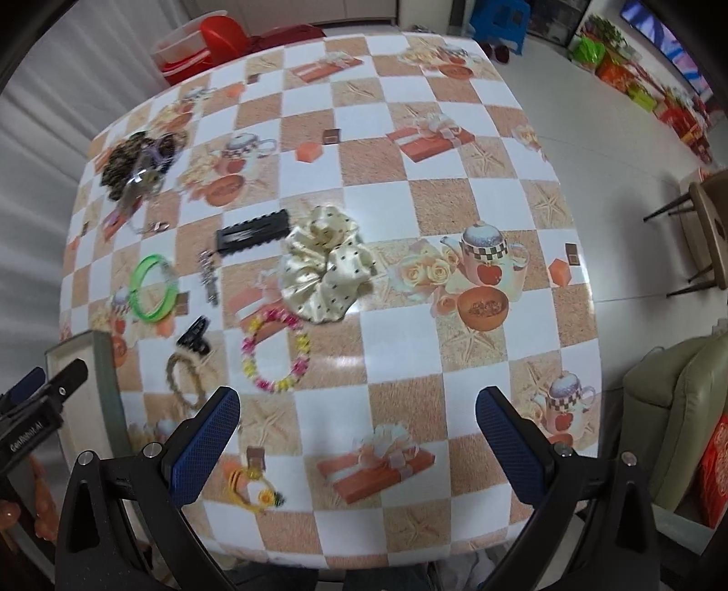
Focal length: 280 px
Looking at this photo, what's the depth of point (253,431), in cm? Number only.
23.6
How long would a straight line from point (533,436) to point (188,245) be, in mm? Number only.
334
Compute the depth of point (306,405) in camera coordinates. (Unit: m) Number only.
0.237
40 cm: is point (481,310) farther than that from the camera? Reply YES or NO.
NO.
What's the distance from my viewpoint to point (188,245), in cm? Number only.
26.6
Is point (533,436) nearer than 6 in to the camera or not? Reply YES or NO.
YES.
